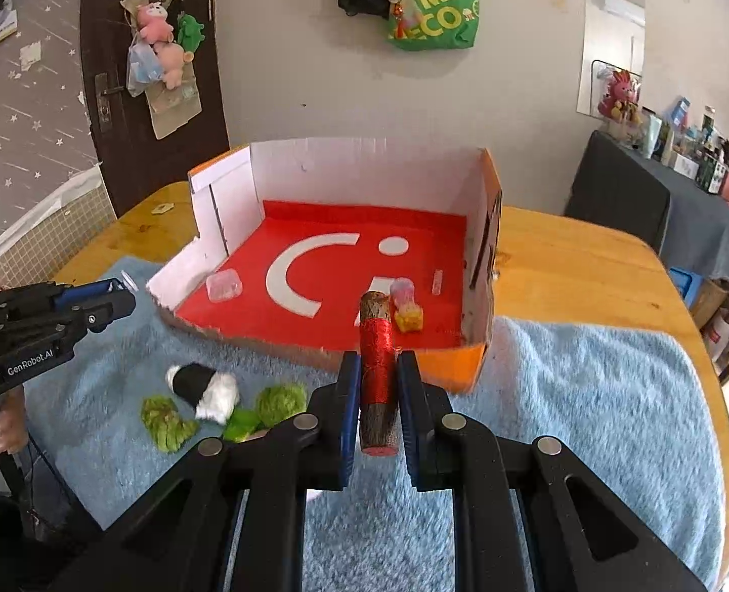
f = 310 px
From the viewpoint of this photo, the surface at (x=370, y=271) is 301 mm away.
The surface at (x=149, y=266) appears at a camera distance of 328 mm.
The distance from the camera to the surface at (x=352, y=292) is 280 mm.
